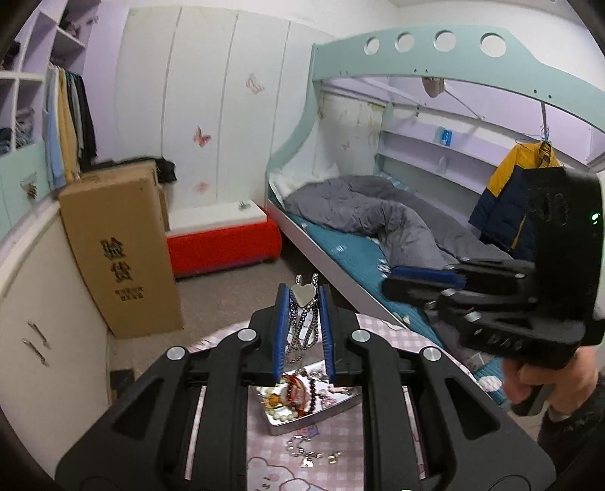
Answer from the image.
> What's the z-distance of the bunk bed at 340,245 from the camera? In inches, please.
about 48.2in
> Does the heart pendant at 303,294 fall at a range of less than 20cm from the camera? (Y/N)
Y
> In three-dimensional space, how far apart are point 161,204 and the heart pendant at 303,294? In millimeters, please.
about 1278mm
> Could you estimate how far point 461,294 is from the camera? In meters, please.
about 0.114m
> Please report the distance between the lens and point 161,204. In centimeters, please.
about 110.6cm
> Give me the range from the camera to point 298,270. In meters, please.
about 1.669m
